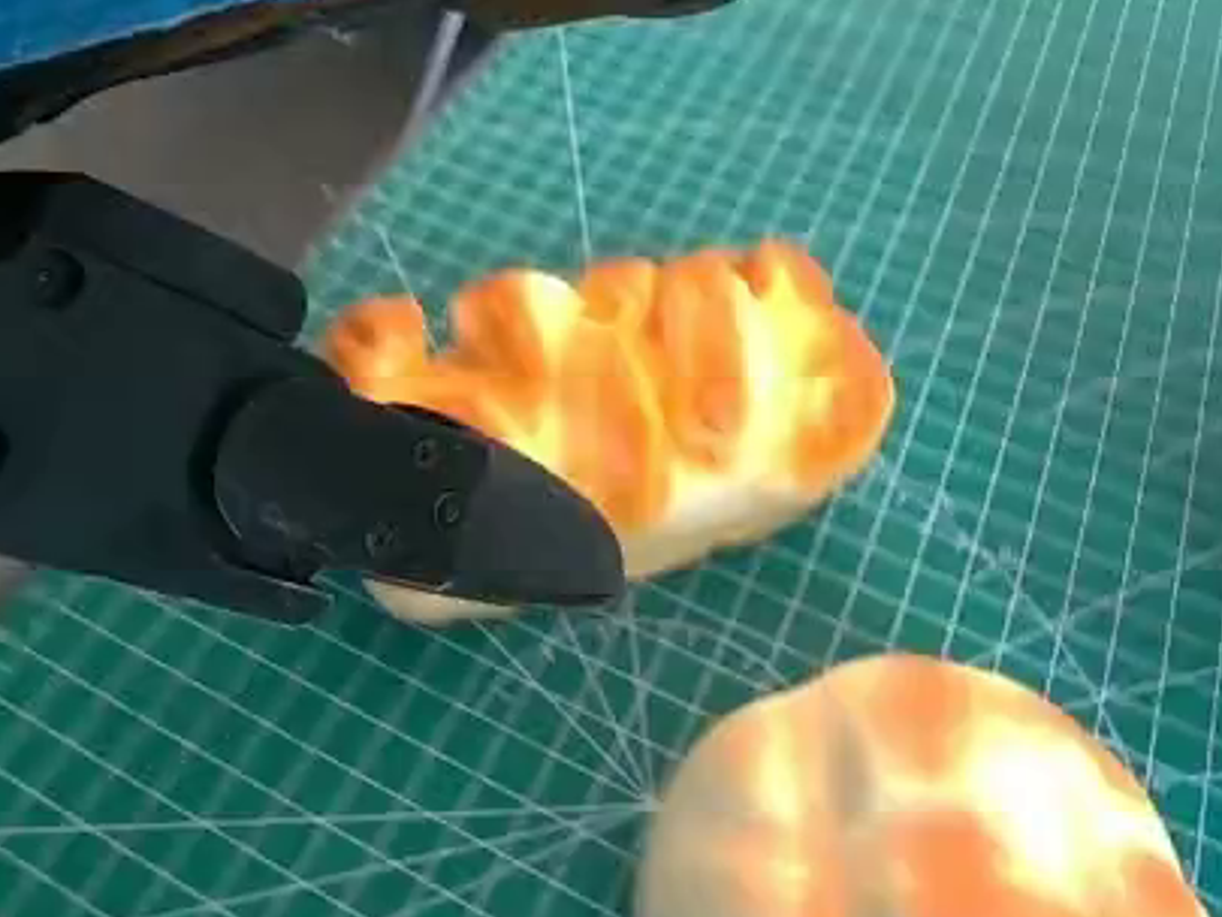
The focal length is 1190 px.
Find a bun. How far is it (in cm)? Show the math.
Location: (927, 849)
Edges: (647, 829), (1166, 829)
Apparent size = 1166 - 647 = 519 px
Real size: about 7.6 cm
Depth = focal length * real size / apparent size = 1190 * 7.6 / 519 = 17.4 cm
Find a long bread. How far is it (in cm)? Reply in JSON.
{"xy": [656, 381], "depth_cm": 21.7}
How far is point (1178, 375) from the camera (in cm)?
27.9
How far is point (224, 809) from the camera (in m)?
0.203
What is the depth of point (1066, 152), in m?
0.331
